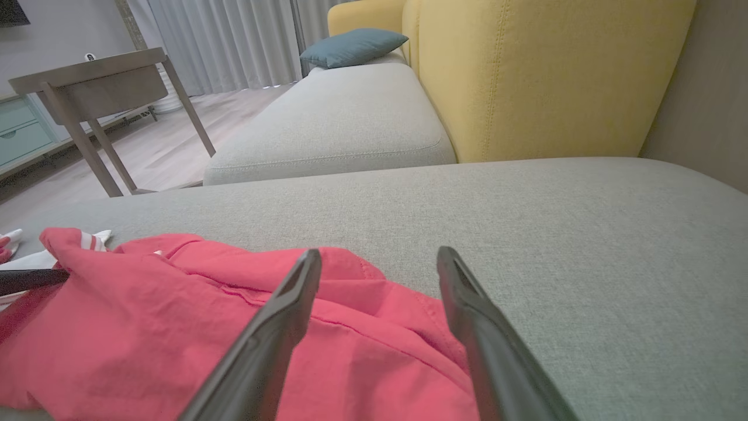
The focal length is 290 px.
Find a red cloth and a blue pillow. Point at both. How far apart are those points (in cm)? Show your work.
Red cloth: pixel (118, 337), depth ~ 16.9 cm
Blue pillow: pixel (349, 48), depth ~ 146.5 cm
Offset in the image plane ~ 101.5 cm
Depth offset = 146.5 - 16.9 = 129.6 cm
Distance = sqrt(offset in the image plane**2 + depth offset**2) = sqrt(101.5**2 + 129.6**2) = 164.6 cm
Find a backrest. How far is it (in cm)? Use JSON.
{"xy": [544, 72], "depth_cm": 42.5}
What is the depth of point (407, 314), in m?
0.174
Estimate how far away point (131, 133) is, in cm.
243.8
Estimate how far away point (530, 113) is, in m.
0.462
